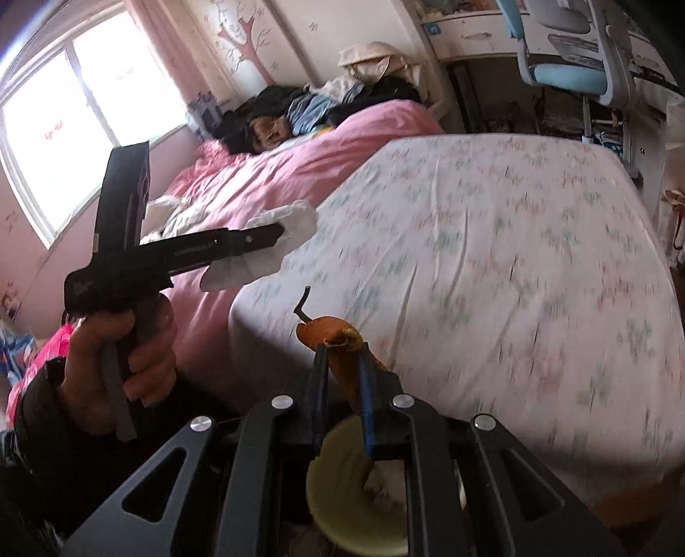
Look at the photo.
[request] Which has the larger depth value, the surface at (440, 162) or the surface at (457, 253)?
[reply] the surface at (440, 162)
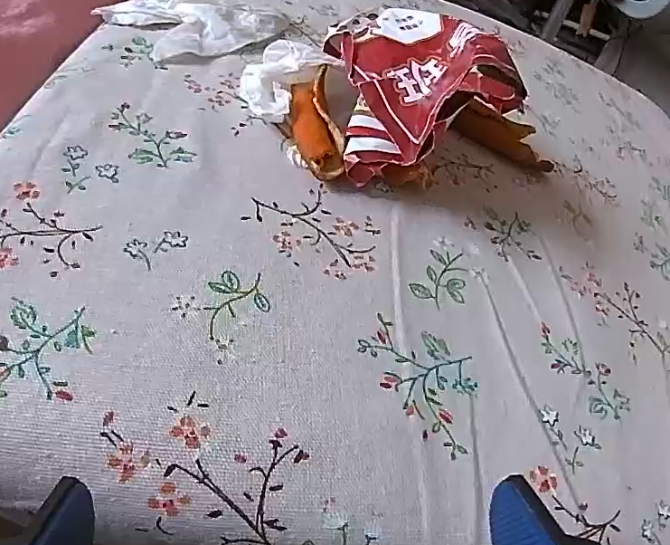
[request] Which has the larger depth value, the surface at (150, 361) or the surface at (281, 292)?
[reply] the surface at (281, 292)
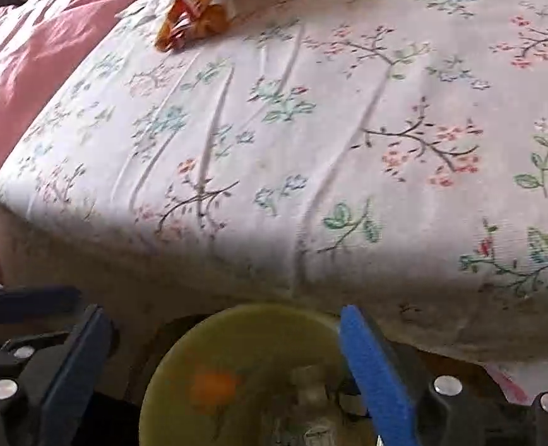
[request] Which has the larger depth value, the surface at (398, 104) or the surface at (230, 114)?
[reply] the surface at (230, 114)
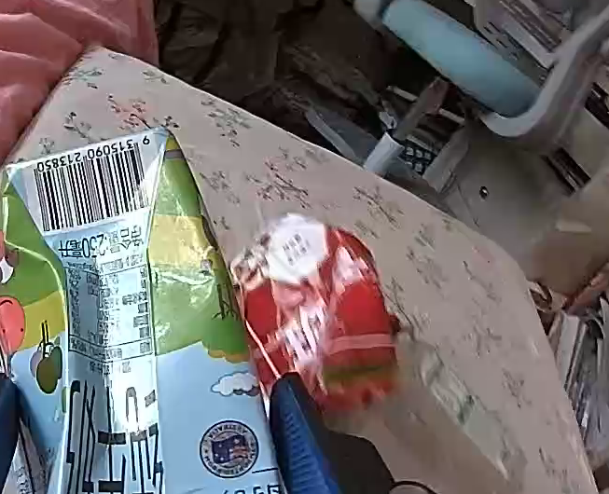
[request] Which has the larger depth value, the surface at (533, 410) or the surface at (190, 453)?
[reply] the surface at (533, 410)
